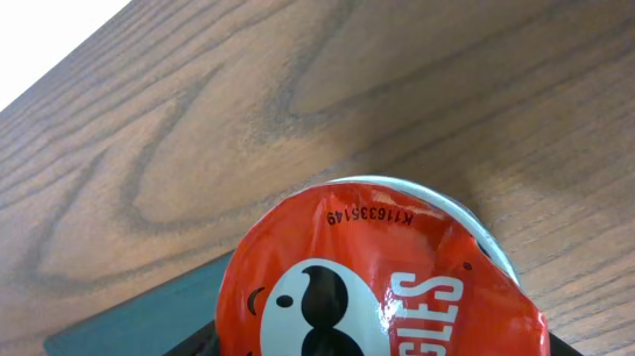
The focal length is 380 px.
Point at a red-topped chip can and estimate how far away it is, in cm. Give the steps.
Pixel: (380, 321)
Edge pixels: (219, 297), (524, 296)
Apparent span = sqrt((524 - 219)^2 + (297 - 296)^2) = 305 px
Actual span: about 6.3 cm
Depth = focal length * actual span / apparent span = 380 * 6.3 / 305 = 7.8 cm
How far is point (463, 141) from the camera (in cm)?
16.6
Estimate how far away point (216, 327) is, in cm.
8.3
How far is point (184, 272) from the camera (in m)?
0.208
